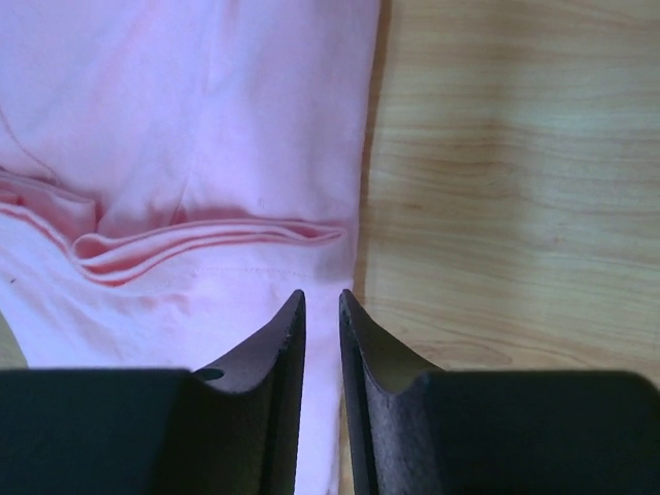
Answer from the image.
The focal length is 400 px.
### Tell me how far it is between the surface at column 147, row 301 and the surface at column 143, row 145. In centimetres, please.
7.7 cm

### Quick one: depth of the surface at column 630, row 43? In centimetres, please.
11.0 cm, roughly.

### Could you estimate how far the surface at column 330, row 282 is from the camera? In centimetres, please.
16.6 cm, roughly.

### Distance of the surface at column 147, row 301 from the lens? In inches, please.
It's roughly 7.8 in from the lens.

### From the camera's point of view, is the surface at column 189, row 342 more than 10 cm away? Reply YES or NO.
YES

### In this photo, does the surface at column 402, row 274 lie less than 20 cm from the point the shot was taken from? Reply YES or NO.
YES

